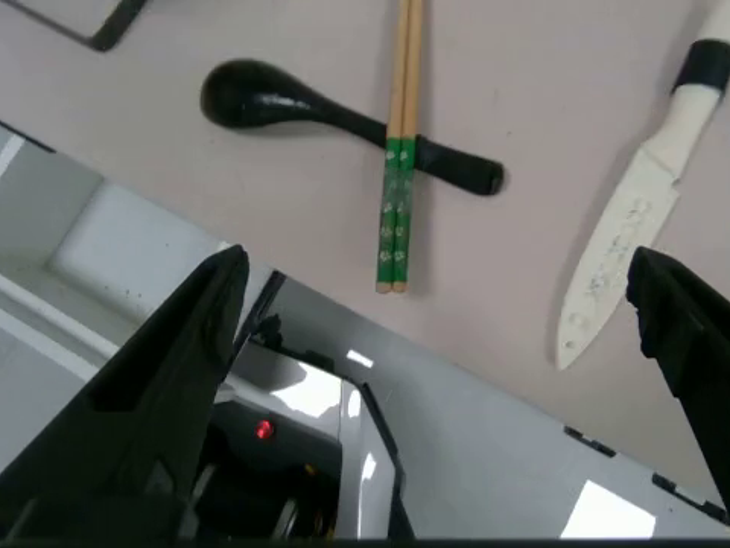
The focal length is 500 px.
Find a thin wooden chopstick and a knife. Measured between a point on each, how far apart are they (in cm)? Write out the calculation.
Thin wooden chopstick: at (397, 96), depth: about 24.5 cm
Knife: at (644, 198), depth: about 23.7 cm
Offset in the image plane: about 13.0 cm
Depth offset = 24.5 - 23.7 = 0.8 cm
Total distance = sqrt(offset in the image plane^2 + depth offset^2) = sqrt(13.0^2 + 0.8^2) = 13.0 cm
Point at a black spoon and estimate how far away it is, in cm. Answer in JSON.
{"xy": [251, 98], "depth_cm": 24.5}
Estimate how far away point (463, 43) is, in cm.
26.8
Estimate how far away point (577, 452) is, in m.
0.960
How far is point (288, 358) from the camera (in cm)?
80.3
